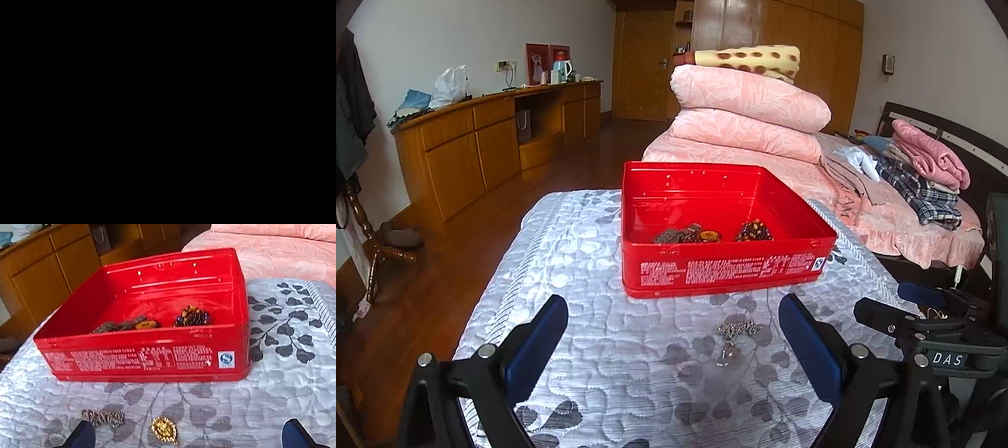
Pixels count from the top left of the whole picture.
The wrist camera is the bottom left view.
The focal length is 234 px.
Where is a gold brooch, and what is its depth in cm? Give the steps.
Position in the image: (165, 429)
Opposite edges: (163, 441), (168, 417)
Apparent size = √((168 - 163)² + (441 - 417)²) = 25 px
Physical size ≈ 2.2 cm
Depth = focal length · physical size / apparent size = 234 · 2.2 / 25 = 20.6 cm
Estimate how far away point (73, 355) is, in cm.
23.3
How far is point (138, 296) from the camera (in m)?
0.416
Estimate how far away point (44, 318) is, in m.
1.421
